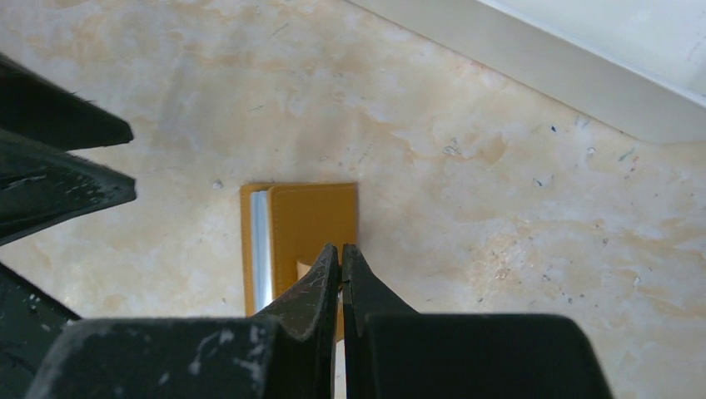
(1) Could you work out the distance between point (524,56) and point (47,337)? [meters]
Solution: 0.442m
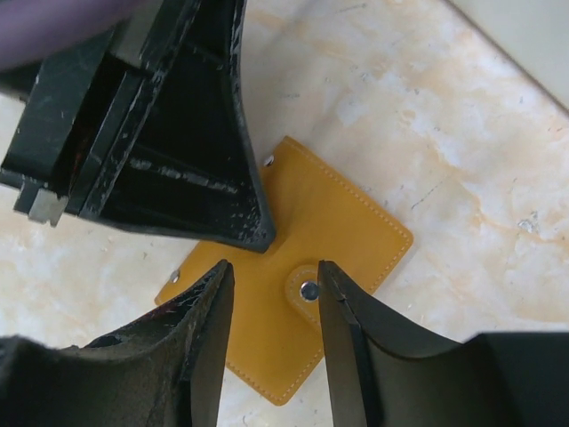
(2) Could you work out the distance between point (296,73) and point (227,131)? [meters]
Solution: 0.083m
